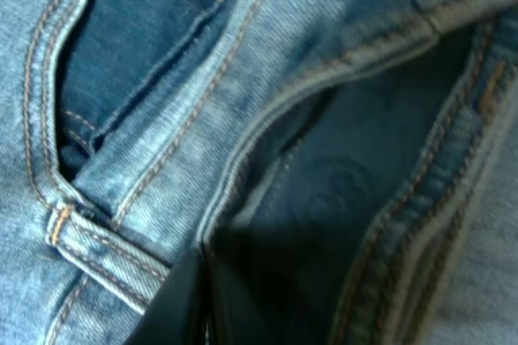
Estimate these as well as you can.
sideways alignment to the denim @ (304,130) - 2cm right
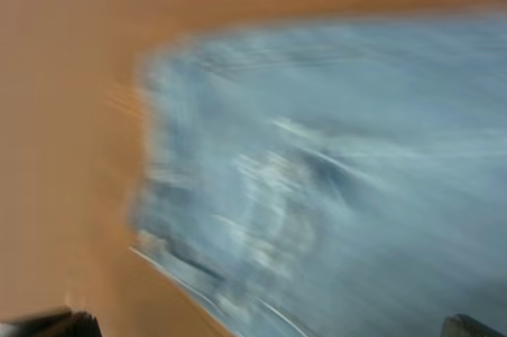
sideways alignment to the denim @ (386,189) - 7cm right
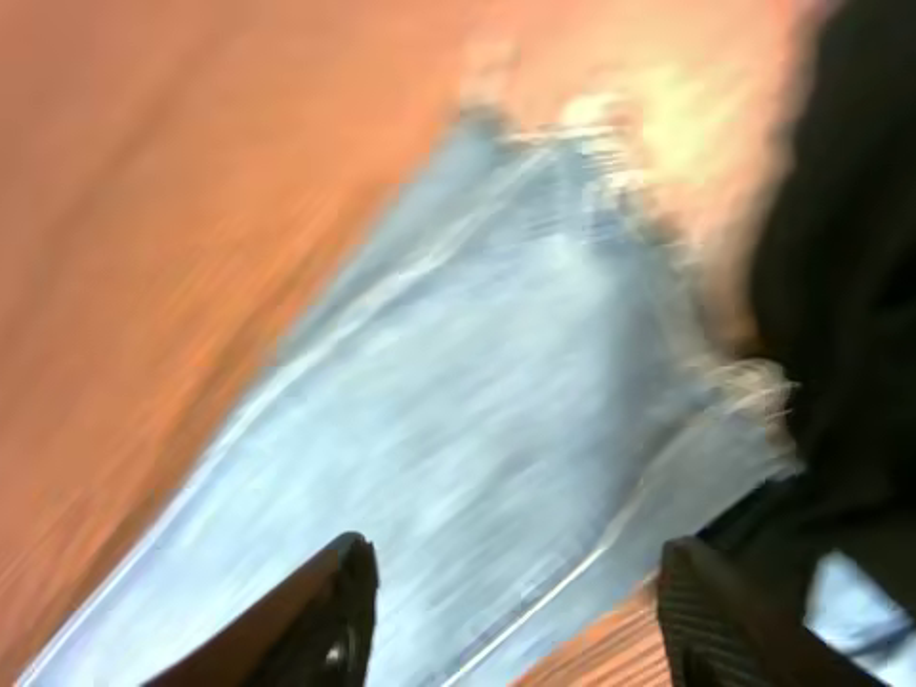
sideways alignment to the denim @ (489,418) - 1cm left
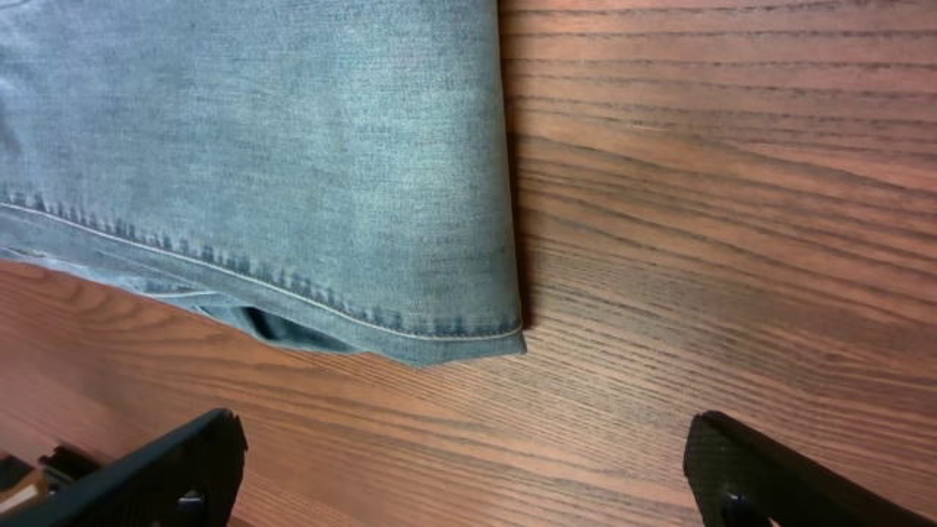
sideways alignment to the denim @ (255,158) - 10cm left
